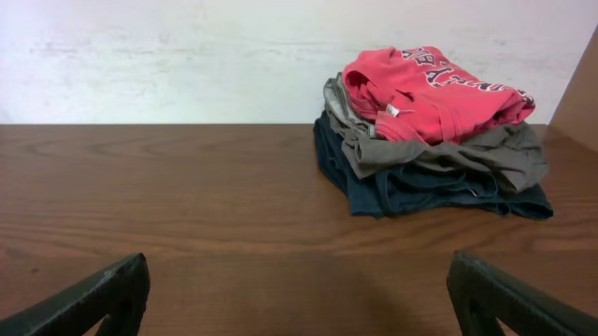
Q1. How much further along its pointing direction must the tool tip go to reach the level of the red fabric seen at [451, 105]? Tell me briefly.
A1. About 26.8 centimeters.

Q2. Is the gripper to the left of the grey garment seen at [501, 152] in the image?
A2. Yes

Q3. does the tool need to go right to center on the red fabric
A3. Yes

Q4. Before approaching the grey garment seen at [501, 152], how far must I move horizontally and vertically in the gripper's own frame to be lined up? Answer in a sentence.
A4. You'd move 23.8 centimeters to the right and 6.0 centimeters down.

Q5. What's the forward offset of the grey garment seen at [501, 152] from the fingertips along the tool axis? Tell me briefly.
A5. Estimated 25.7 centimeters.

